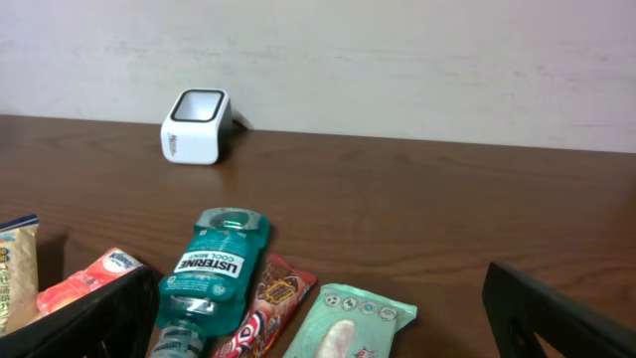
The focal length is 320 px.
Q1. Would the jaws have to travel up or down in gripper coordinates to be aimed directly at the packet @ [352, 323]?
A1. down

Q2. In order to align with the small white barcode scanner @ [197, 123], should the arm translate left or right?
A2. left

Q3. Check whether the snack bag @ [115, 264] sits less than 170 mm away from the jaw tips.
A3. no

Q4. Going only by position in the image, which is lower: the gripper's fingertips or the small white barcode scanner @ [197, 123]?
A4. the gripper's fingertips

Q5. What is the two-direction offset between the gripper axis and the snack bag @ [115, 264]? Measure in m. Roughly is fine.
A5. left by 0.18 m and down by 0.11 m

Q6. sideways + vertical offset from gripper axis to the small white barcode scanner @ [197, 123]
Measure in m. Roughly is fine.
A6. left by 0.18 m and down by 0.05 m

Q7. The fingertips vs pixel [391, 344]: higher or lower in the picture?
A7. higher

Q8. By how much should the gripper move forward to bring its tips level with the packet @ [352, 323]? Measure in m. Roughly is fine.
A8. 0.09 m

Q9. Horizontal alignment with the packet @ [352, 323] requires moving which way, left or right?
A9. right

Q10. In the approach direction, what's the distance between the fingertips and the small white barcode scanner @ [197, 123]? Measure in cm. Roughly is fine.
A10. 39 cm

